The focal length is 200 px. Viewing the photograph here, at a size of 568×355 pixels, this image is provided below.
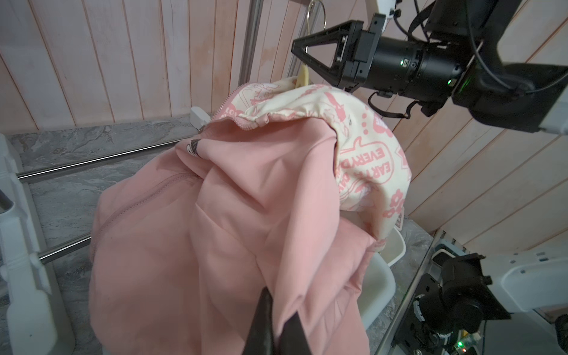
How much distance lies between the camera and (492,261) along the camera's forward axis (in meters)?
0.314

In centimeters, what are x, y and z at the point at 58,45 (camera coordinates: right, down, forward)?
(-43.4, -23.9, 37.9)

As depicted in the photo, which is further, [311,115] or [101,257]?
[101,257]

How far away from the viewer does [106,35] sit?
42.6cm

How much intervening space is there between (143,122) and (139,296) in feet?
1.599

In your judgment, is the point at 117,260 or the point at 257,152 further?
the point at 117,260

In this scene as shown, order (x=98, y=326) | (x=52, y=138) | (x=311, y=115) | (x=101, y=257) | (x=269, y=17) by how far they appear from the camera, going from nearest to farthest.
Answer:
(x=311, y=115) < (x=98, y=326) < (x=101, y=257) < (x=52, y=138) < (x=269, y=17)

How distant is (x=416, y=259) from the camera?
0.514 metres

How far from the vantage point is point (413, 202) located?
2.216 ft

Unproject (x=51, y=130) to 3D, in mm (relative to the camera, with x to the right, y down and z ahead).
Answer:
(-519, -98, 435)

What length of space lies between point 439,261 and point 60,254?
0.741 metres

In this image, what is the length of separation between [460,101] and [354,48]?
133 mm

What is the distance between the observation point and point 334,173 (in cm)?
13.8

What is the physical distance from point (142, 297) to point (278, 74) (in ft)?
2.635

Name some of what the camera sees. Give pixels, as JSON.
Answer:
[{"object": "hanger", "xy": [303, 77]}, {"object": "pink jacket", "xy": [245, 200]}]

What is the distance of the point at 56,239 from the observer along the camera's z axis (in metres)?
0.294

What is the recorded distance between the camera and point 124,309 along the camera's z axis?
0.177 meters

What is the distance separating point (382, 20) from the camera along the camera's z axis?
0.220 meters
